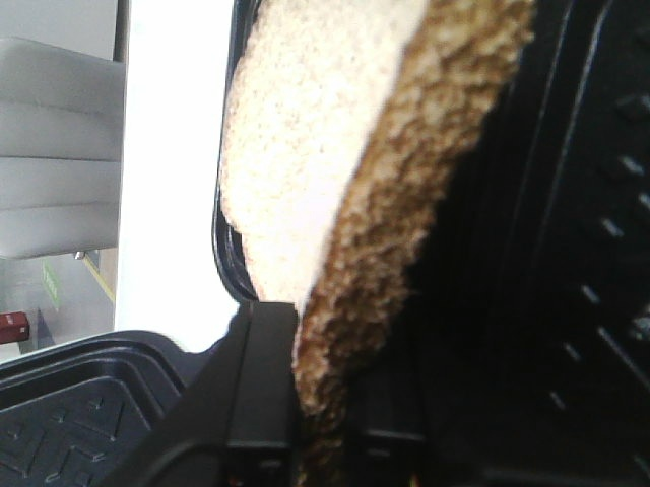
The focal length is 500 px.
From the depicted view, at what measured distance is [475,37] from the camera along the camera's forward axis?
0.07 meters

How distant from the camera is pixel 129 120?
0.48 meters

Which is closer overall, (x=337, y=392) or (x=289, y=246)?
(x=337, y=392)

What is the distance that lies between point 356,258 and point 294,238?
6.8cm

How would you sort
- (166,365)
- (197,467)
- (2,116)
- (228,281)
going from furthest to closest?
(2,116) → (228,281) → (166,365) → (197,467)

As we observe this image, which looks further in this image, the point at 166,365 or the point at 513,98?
the point at 166,365

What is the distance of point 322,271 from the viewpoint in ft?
0.26

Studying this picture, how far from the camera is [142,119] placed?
0.45 metres

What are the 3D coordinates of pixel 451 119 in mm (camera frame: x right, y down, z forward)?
(18, -15, 71)

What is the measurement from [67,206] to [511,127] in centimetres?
127.9

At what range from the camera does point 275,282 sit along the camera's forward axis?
0.497 ft

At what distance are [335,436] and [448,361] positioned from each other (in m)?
0.02

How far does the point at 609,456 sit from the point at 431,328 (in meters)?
0.04

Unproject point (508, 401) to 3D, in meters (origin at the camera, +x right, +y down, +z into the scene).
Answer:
(0.028, 0.028, 0.077)

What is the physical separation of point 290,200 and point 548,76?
7.4 cm

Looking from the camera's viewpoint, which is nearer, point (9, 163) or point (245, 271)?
point (245, 271)

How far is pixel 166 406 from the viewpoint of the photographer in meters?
0.17

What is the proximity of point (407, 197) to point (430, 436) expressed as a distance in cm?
3.5

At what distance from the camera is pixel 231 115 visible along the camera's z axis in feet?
0.61

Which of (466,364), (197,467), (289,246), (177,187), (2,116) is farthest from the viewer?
(2,116)

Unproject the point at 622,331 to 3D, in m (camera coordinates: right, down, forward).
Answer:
(0.056, 0.021, 0.095)

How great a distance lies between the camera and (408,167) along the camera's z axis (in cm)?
7.3

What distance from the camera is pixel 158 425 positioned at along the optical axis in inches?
2.93
